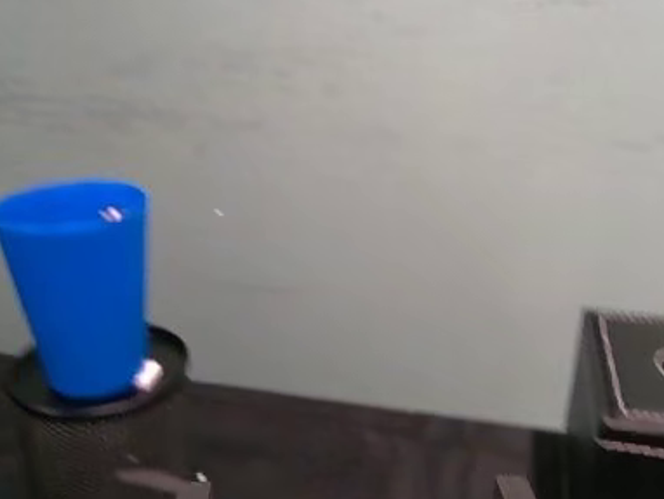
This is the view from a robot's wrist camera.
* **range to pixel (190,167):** 77.1 centimetres.
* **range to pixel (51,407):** 28.5 centimetres.
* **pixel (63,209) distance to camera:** 30.4 centimetres.
